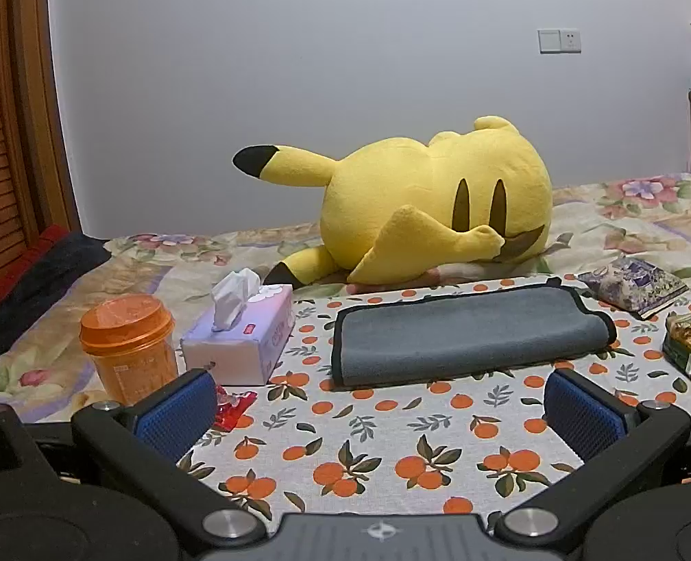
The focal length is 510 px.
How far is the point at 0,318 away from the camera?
2.212ft

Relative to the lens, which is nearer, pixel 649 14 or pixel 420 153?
pixel 420 153

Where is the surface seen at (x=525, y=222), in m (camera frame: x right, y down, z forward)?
(0.281, -0.089, 0.761)

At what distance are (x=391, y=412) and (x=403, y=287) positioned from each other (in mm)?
334

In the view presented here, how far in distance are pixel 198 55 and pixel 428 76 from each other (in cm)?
84.6

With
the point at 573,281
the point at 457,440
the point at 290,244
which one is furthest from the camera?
the point at 290,244

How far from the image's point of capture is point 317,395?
0.494m

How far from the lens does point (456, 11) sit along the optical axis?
1.605m

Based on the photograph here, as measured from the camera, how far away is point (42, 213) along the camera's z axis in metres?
0.910

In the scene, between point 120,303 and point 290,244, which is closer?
point 120,303

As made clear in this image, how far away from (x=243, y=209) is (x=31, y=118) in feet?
3.507

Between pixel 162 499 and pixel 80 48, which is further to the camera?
pixel 80 48

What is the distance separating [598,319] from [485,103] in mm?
1423

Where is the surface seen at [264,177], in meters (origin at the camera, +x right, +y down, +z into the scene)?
(-0.130, -0.163, 0.797)

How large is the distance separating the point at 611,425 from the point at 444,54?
5.882ft

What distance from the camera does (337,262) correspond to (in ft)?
2.803

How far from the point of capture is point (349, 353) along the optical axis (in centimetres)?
51.5

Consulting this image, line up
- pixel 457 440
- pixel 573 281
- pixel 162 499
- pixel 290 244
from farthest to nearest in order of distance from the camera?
pixel 290 244
pixel 573 281
pixel 457 440
pixel 162 499

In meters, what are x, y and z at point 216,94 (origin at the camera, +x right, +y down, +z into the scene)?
(-0.482, -0.674, 1.742)

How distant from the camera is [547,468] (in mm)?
347

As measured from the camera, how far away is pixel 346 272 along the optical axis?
85.9 cm

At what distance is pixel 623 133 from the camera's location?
1.716 meters

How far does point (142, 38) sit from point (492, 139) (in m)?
1.507
